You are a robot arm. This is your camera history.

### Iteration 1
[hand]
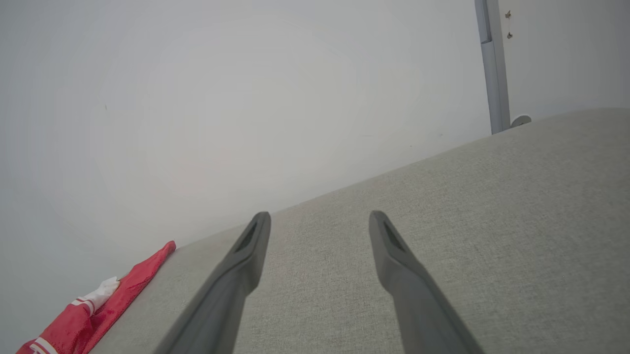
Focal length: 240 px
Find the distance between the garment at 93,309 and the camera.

About 42.5 cm from the camera.

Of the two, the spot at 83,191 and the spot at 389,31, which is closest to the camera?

The spot at 389,31 sits closer.

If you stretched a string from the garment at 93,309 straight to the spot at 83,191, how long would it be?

The distance is about 39.4 cm.

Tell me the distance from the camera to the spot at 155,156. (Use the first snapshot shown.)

It's 59.3 cm away.

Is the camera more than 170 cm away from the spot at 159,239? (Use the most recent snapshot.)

no


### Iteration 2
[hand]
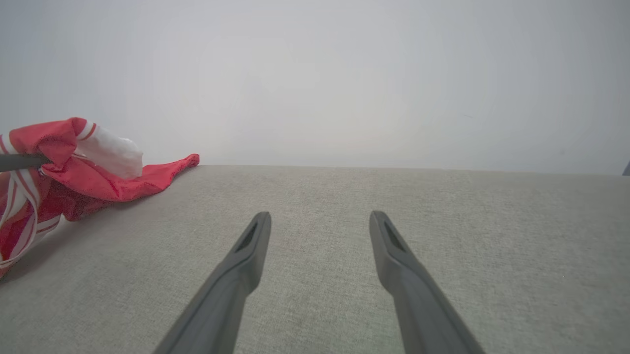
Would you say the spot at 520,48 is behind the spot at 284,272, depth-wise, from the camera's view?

yes

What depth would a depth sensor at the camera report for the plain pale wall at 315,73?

Estimated at 45.1 cm.

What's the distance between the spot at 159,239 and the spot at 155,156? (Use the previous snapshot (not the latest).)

29.0 cm


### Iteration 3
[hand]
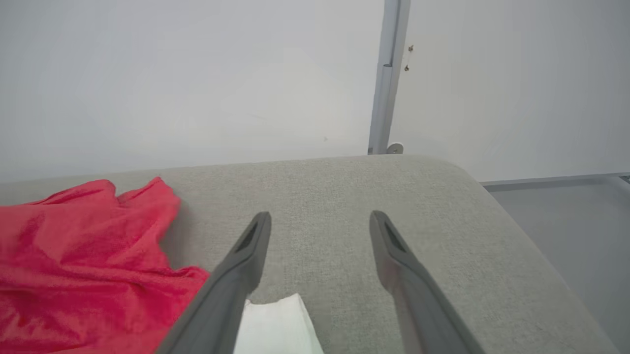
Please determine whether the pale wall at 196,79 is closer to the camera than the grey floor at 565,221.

yes


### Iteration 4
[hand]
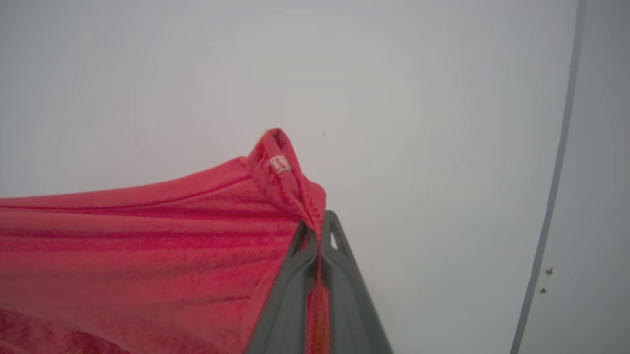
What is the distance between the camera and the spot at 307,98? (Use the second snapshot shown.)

It's roughly 48.1 cm from the lens.

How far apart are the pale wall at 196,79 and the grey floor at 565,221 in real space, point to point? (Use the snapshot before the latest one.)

It's about 112.6 cm.

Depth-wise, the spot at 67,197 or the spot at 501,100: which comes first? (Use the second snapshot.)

I'd say the spot at 67,197.

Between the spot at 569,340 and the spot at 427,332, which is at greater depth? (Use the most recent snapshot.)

The farther one is the spot at 569,340.

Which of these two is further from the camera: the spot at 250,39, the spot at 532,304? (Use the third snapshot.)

It would be the spot at 250,39.

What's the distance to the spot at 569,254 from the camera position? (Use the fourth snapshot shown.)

The spot at 569,254 sits about 33.7 cm away.

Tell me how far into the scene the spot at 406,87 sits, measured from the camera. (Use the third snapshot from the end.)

41.7 cm from the camera.

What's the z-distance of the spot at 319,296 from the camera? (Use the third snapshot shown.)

21.3 cm.

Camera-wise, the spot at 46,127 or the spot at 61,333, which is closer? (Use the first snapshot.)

The spot at 61,333 is nearer the lens.

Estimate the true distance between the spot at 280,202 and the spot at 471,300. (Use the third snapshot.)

Somewhere around 21.8 cm.

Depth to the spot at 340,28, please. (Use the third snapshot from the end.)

Looks like 39.7 cm.

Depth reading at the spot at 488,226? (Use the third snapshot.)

Its depth is about 28.0 cm.

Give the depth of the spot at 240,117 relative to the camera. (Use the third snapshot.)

Somewhere near 49.7 cm.

